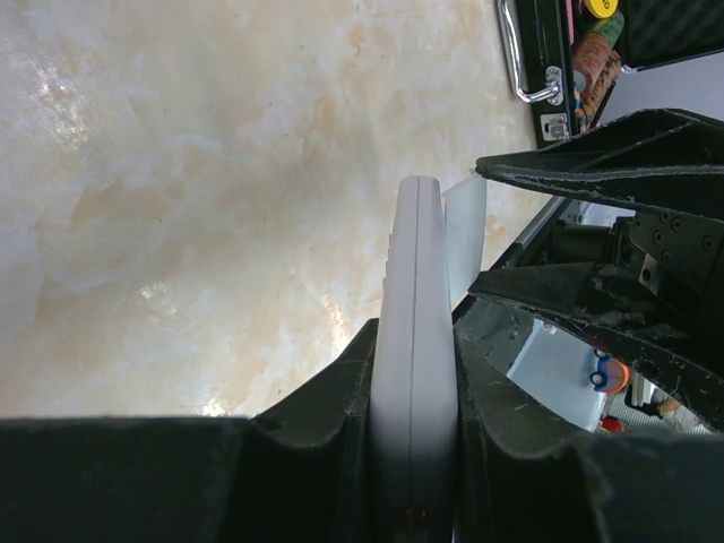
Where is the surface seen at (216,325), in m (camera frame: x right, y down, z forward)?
(-0.061, 0.023, 0.214)

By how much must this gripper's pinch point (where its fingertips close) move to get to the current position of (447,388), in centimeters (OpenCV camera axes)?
(0.0, 0.2, -6.0)

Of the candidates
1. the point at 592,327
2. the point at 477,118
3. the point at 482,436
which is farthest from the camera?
the point at 477,118

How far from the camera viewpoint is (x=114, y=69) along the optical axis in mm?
168

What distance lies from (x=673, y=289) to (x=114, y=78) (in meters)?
0.221

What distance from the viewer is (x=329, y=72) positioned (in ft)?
0.796

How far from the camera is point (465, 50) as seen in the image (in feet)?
1.127

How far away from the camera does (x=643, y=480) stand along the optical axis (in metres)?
0.032

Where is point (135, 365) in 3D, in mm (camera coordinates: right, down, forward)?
(-83, 35, 189)

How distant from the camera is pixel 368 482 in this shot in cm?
8.9

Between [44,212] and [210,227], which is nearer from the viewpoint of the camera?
[44,212]

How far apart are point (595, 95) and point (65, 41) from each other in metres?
0.489

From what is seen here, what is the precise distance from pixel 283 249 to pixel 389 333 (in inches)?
5.63

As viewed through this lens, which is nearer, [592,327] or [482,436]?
[482,436]

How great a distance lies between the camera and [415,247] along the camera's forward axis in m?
0.133

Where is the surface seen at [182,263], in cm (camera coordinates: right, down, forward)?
(-6.9, -0.3, 19.7)

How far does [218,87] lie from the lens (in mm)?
198

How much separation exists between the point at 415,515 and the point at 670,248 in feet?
0.541

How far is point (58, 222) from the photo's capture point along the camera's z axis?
16.2 cm

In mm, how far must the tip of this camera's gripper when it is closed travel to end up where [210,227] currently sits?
102

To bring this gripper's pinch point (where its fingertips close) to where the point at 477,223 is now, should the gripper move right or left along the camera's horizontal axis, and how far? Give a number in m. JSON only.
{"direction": "right", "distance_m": 0.031}

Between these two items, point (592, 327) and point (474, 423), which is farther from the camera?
point (592, 327)

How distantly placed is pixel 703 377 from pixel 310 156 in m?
0.190

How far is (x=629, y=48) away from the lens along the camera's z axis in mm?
565

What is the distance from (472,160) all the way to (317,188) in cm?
17.4

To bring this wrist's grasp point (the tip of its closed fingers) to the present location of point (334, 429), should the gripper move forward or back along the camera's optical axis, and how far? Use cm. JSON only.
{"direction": "back", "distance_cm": 7.2}

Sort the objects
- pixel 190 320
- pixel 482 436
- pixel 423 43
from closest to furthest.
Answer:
pixel 482 436 → pixel 190 320 → pixel 423 43
